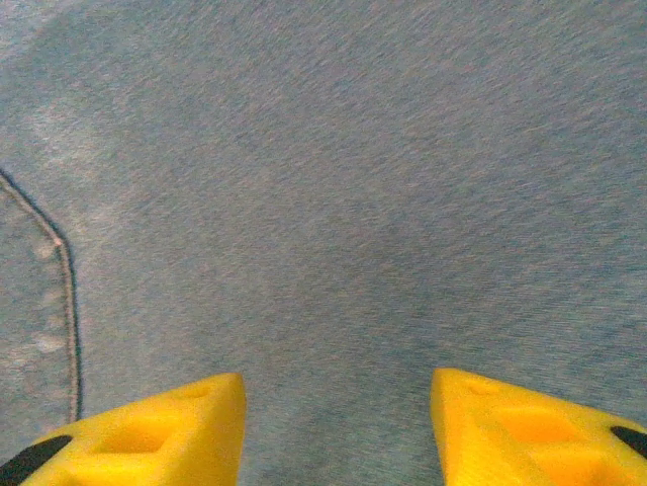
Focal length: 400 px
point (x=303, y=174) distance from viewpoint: 0.129 metres
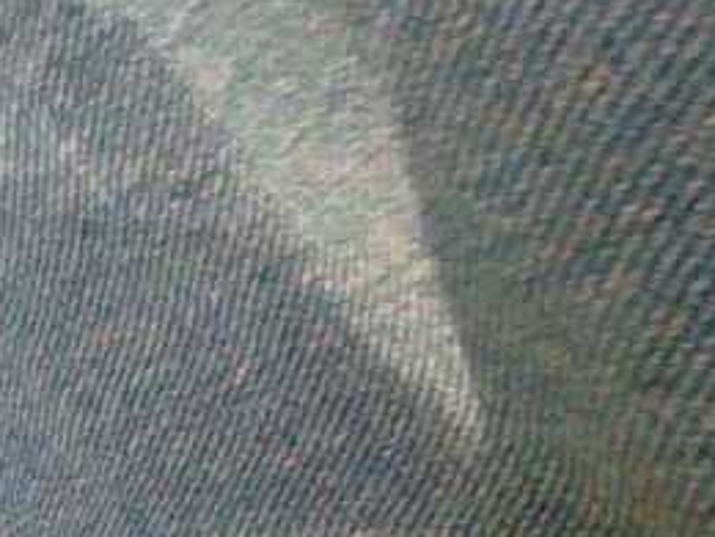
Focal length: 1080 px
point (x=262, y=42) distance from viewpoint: 0.088 metres
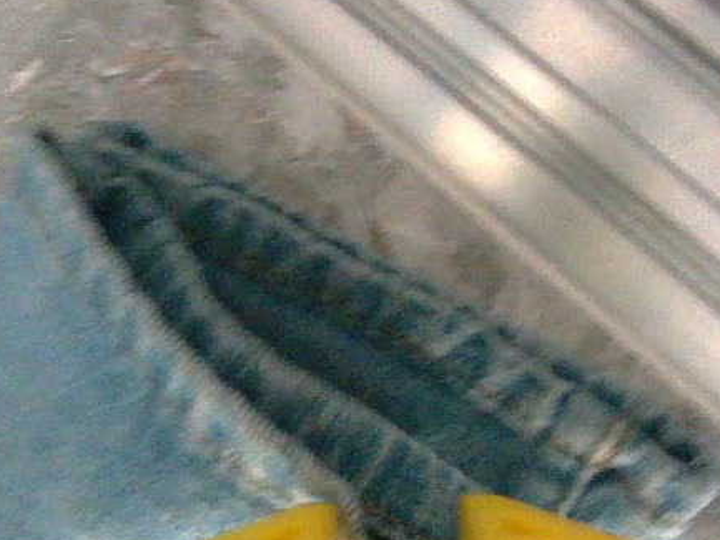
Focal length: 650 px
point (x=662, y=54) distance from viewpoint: 0.139 metres
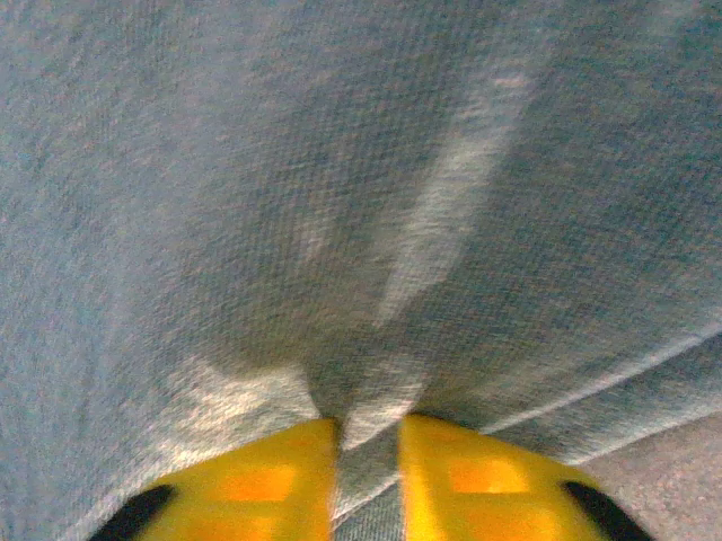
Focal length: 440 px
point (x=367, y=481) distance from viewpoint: 0.100 metres
